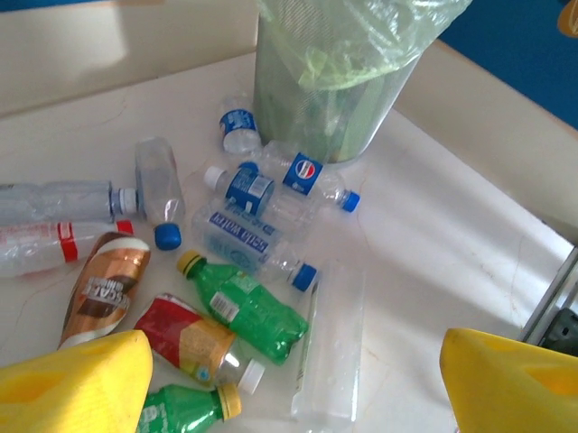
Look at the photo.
left or right of the gripper, the green bottle at pixel (233,297)? Answer in a sentence.
I'm going with left.
left or right to line up w/ the cap at pixel (249,381)? Tell me briefly.
Confirmed: left.
How far forward of the tool tip is the green bottle at pixel (233,297), along the tool axis? Use inches. Tell me briefly.
8.9 inches or so.
tell me up or down in the wrist image to point at the cap at pixel (249,381)
Answer in a sentence.
I'd say down.
